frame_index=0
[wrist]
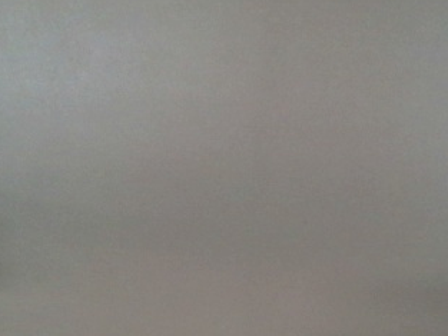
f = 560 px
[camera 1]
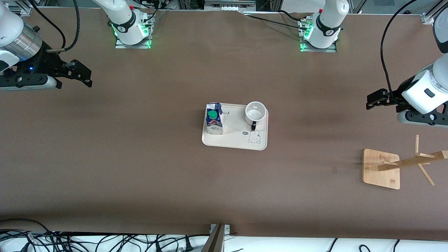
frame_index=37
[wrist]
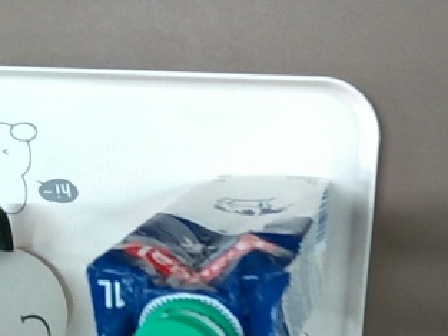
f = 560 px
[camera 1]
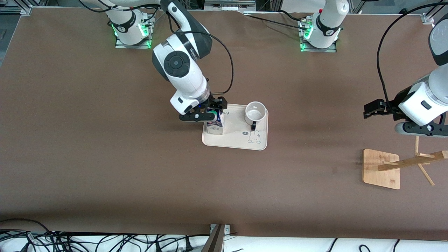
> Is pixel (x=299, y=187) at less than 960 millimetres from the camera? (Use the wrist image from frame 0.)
yep
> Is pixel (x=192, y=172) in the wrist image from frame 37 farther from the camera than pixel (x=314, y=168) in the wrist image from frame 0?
nope
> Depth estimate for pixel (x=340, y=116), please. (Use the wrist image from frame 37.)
318 millimetres
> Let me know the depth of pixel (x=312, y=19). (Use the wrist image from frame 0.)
560 millimetres
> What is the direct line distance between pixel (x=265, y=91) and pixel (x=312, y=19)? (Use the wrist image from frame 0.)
86 millimetres
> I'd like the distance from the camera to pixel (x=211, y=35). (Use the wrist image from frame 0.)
569 millimetres
